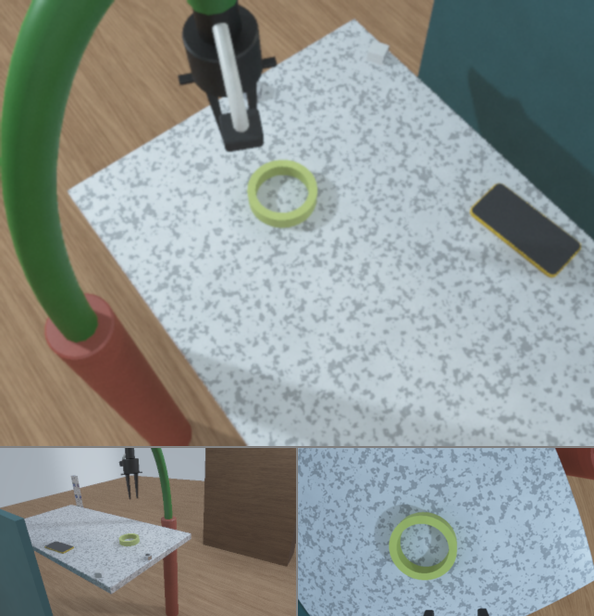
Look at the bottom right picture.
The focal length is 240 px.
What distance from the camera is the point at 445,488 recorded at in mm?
338

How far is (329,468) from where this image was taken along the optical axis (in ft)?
1.104

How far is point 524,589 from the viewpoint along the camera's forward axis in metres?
0.380

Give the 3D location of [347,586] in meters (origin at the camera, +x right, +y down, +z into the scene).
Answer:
(-0.176, 0.097, 0.395)

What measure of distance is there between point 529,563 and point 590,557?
113mm

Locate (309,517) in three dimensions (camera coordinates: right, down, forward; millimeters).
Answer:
(-232, -23, 361)

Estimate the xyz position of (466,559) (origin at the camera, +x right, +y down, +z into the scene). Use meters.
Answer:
(0.032, 0.042, 0.368)

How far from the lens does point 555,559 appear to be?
1.186 feet

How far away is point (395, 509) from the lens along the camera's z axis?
0.350 meters

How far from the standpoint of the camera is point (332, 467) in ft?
1.102

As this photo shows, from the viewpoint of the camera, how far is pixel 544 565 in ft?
1.199

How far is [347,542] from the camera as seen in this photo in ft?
1.215

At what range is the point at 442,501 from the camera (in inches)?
13.53
